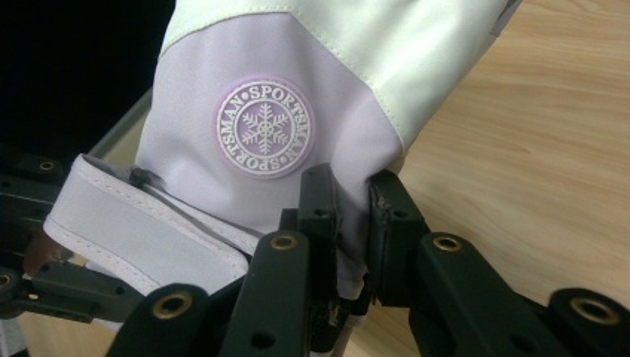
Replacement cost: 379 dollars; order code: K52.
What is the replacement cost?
The replacement cost is 379 dollars.

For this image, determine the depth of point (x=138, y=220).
Around 10.1cm.

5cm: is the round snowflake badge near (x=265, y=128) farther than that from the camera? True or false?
True.

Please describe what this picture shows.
A black gripper is pinching a pale lavender and white fabric item, which looks like a winter glove with a round snowflake badge, above a light wood-look surface.

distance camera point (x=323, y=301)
Around 7.9cm.

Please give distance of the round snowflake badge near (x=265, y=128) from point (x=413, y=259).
Around 5.2cm.

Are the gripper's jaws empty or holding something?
Holding something

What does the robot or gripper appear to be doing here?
It seems to be gripping a fabric item to pick it up or move it.

